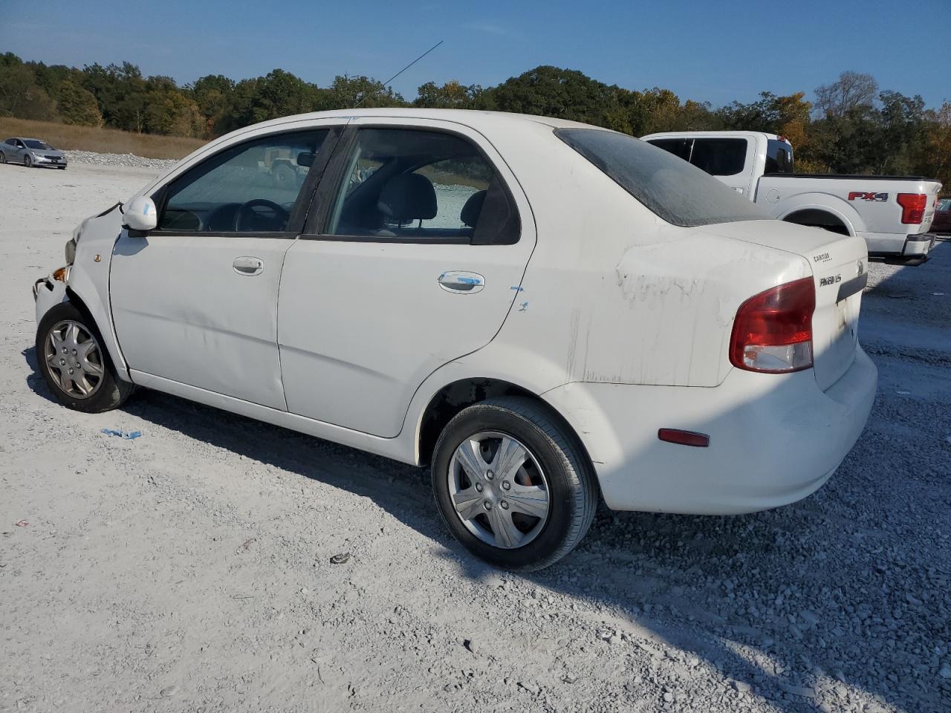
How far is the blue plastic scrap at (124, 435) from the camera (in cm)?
434.4
